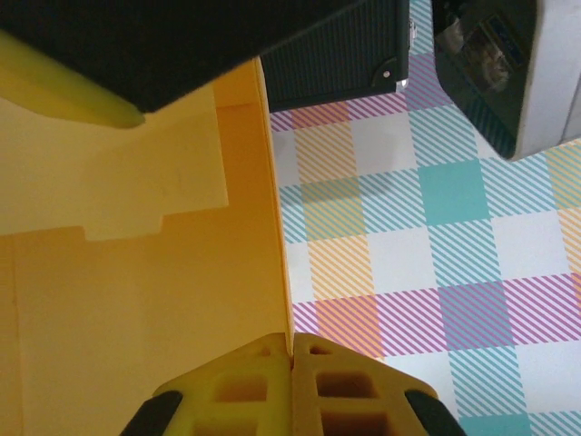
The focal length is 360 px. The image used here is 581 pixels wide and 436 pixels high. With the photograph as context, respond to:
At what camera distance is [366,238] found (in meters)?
0.525

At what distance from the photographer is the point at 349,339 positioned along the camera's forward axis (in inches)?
20.12

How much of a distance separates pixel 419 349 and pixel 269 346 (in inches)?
19.03

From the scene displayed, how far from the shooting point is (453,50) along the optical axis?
95mm

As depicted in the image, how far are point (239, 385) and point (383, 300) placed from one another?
47.2 cm

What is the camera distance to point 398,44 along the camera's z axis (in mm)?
330

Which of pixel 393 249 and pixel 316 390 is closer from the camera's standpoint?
pixel 316 390

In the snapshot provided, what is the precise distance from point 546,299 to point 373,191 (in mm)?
278

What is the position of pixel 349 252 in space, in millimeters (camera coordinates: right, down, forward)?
(92, 49, 525)

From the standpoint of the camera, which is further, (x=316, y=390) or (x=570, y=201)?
(x=570, y=201)

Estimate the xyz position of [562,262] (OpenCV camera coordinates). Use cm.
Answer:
(38.2, 5.9, 48.8)

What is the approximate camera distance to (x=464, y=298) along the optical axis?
0.499 meters

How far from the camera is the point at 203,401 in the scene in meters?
0.061

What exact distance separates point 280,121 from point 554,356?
0.509 m

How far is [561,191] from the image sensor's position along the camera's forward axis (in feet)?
1.636

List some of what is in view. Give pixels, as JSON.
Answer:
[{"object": "paper box", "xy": [136, 299]}]

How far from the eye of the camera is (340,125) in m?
0.550
